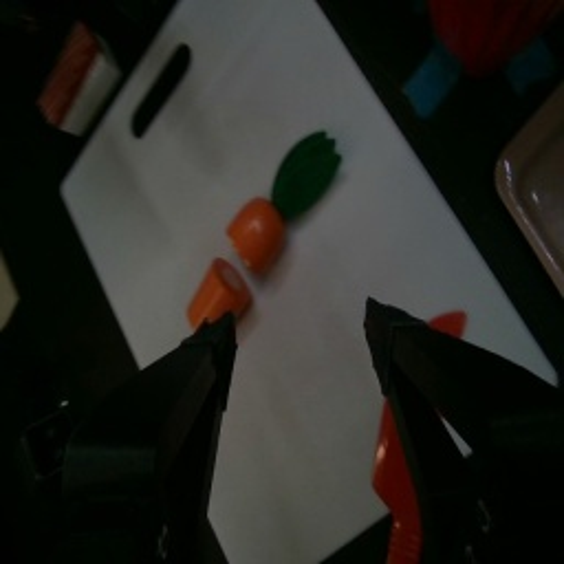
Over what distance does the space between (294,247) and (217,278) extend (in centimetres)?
6.6

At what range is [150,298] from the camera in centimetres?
35.4

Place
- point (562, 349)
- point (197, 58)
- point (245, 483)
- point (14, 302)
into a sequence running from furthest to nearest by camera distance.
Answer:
point (14, 302) → point (197, 58) → point (245, 483) → point (562, 349)

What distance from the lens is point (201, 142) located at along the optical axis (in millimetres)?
338

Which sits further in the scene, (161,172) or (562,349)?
(161,172)

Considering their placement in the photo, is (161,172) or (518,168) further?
(161,172)

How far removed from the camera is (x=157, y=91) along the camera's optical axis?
36.8 cm

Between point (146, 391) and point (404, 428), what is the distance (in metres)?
0.080

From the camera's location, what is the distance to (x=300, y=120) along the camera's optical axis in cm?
29.5

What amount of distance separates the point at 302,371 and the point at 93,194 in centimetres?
29.6

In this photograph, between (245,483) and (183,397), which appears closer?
(183,397)

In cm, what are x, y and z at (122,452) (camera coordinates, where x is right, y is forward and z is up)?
(-3.3, 7.0, -2.6)

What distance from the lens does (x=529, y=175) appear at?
22.3 cm

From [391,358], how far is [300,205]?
0.180 metres

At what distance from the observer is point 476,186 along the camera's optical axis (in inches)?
9.29

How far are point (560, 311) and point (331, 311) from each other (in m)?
0.147

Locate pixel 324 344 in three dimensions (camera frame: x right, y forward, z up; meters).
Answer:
(0.034, 0.275, -0.037)

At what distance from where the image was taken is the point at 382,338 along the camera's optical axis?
0.125 meters

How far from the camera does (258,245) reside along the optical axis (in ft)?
0.901

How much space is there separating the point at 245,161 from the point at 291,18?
0.102 metres

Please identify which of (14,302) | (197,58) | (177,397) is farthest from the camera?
(14,302)

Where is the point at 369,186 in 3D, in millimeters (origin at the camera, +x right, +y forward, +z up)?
(68, 267, 56)

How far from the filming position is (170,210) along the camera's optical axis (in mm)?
350
